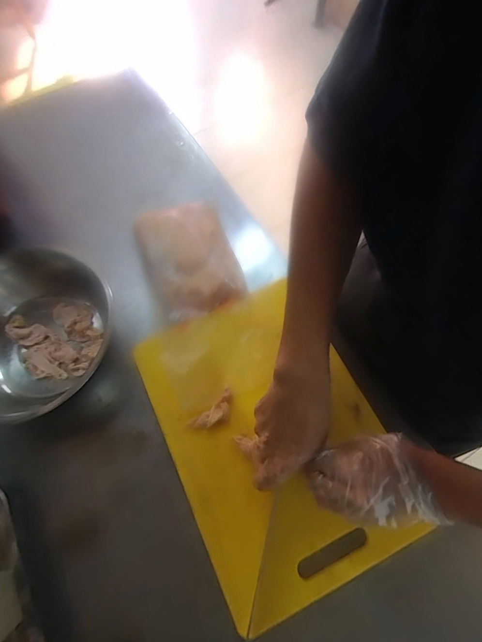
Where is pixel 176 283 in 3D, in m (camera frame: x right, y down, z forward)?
(-0.086, -0.051, 0.435)

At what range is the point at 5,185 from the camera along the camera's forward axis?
677 millimetres

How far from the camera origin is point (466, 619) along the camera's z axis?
0.476 metres

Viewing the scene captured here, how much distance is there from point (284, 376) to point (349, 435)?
0.149 m

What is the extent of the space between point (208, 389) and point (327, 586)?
24.3 cm

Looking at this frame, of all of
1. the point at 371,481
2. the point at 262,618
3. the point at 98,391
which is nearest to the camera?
the point at 371,481

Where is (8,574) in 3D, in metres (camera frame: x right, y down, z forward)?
(-0.255, 0.278, 0.355)

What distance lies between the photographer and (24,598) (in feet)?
1.152

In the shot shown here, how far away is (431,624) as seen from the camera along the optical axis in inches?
18.65

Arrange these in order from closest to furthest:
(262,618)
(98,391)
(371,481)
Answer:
(371,481), (262,618), (98,391)

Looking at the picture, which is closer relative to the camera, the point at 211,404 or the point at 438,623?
the point at 211,404

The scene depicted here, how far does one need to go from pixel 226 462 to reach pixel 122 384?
191mm

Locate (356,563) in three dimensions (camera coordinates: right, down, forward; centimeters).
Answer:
(12.5, 26.1, 34.8)

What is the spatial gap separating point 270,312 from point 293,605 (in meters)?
0.328

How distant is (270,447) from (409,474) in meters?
0.128

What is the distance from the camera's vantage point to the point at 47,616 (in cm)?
34.9

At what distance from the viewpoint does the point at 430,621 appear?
1.559 feet

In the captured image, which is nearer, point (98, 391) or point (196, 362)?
point (196, 362)

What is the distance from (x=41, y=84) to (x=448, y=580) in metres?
1.817

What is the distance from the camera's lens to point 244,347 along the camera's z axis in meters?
0.426

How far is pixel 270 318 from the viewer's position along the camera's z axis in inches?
17.60

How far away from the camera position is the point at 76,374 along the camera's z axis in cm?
44.6

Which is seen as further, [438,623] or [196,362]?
[438,623]
